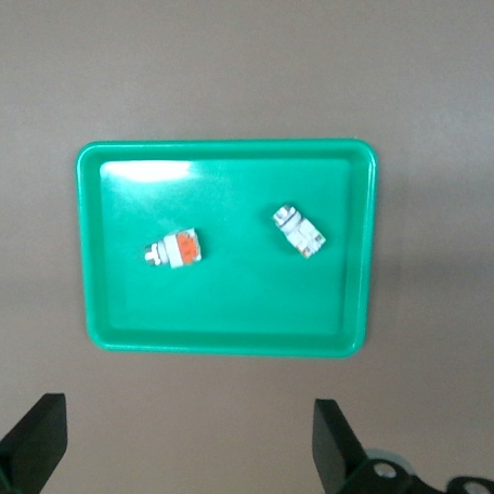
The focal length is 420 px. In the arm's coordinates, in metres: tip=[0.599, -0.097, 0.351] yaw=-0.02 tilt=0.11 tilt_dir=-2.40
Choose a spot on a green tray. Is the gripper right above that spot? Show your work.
Green tray: at (224, 326)
Going straight down, the gripper lands at: (231, 268)
Offset right in the image ≈ -0.009 m
Offset up in the image ≈ -0.075 m
Image right, in the arm's axes = (cos(yaw), sin(yaw)) = (cos(-0.02), sin(-0.02)) = (1.000, -0.020)
Image up, in the arm's axes = (-sin(yaw), cos(yaw)) = (0.020, 1.000)
Move = offset right × image right + offset up × image up = -0.009 × (1.000, -0.020) + (-0.075) × (0.020, 1.000) = (-0.010, -0.075) m
Target = tip + move = (0.599, -0.097) + (-0.010, -0.075) = (0.589, -0.172) m
Distance to move = √((-0.010)² + (-0.075)²) = 0.076 m
Lined up (within 0.02 m)? 0.076 ≥ 0.02, so no
